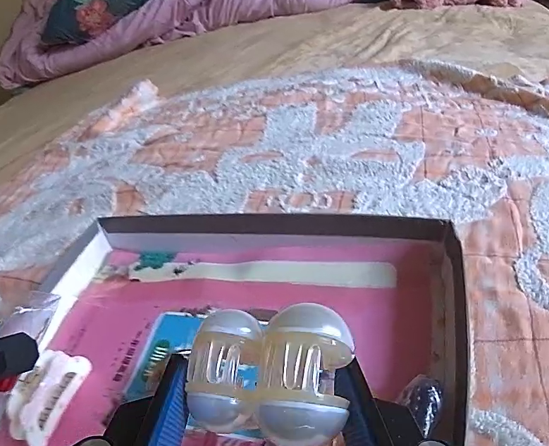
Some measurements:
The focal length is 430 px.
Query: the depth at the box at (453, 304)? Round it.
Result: 25 cm
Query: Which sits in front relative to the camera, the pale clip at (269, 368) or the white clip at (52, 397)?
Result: the pale clip
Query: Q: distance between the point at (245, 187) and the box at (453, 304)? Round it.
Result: 25 cm
